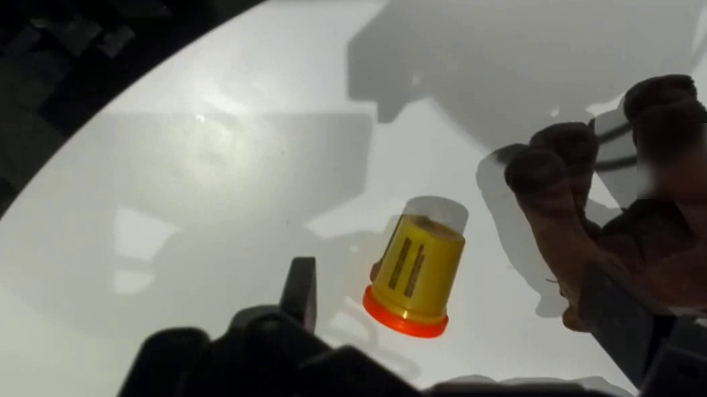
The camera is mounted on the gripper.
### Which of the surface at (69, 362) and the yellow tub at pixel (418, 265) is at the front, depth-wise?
the yellow tub at pixel (418, 265)

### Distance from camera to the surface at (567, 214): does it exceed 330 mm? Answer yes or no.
no

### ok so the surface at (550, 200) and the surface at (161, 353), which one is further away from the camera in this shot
the surface at (550, 200)

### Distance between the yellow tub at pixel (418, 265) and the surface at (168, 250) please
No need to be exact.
roughly 151 mm

